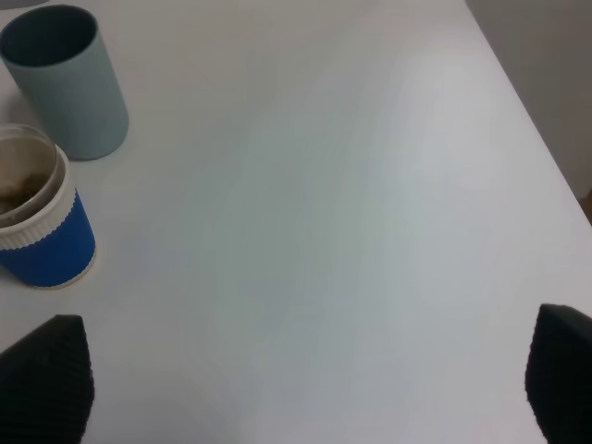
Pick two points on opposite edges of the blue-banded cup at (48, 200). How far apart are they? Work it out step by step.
Real size: about 9.8 cm
Opposite edges: (48, 139), (48, 287)
Size in pixels = 287 - 139 = 148 px
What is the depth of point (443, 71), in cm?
51.3
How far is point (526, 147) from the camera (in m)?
0.451
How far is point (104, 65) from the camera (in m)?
0.408
